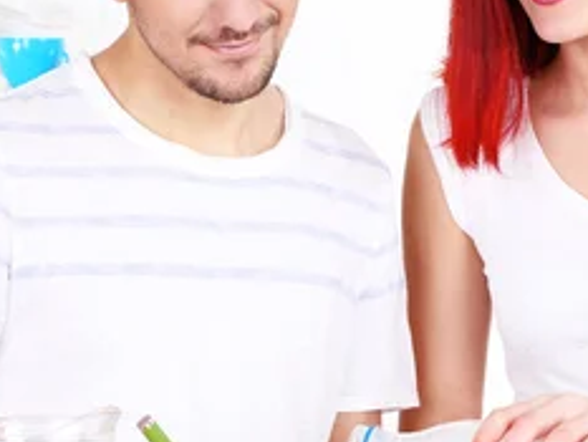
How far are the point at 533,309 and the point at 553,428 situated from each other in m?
0.64

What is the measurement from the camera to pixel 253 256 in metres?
2.13

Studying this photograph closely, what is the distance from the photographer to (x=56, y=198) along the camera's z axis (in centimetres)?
209

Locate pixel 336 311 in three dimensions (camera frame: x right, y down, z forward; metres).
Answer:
(0.04, 0.09, 2.18)

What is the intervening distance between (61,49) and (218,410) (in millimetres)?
1604

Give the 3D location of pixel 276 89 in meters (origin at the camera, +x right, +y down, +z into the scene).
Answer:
(-0.02, -0.14, 2.27)

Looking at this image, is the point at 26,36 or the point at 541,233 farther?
the point at 26,36

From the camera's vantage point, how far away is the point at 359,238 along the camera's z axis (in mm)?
2210

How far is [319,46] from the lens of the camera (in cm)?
406

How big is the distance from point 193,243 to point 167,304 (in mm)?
63

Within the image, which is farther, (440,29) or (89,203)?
(440,29)

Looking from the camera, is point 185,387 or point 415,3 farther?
point 415,3

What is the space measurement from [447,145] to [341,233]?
0.23m

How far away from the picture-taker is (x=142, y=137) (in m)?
2.13

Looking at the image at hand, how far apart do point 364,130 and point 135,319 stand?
2.01m

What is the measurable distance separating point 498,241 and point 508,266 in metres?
0.03

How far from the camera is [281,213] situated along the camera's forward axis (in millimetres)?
2155

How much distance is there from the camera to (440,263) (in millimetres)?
2372

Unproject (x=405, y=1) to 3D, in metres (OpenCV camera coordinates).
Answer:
(0.21, -0.41, 4.07)

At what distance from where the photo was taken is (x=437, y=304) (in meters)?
2.38

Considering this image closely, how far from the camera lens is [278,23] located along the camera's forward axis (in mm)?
2069
